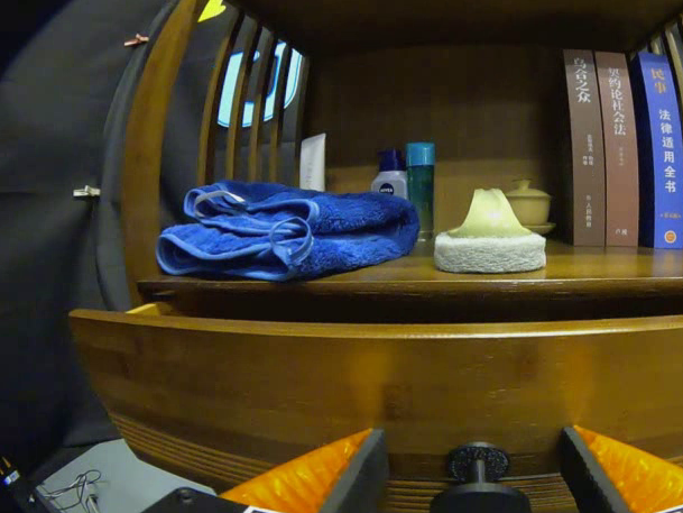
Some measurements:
Looking through the camera, the drawer knob at (479,494) is about 0.092 meters away.
In this image, the depth of the point at (288,348) is roughly 0.149 meters.
The point at (414,299) lies at roughly 0.194 meters from the camera.
The estimated distance from the drawer knob at (479,494) to the point at (414,299) is 0.121 meters.
The difference in camera distance, the point at (187,254) minus the point at (254,498), is 0.188 meters.
The camera sees the point at (590,301) at a depth of 0.161 meters.
Checking the point at (483,46) against the point at (240,99), the farther from the camera turns out to be the point at (483,46).
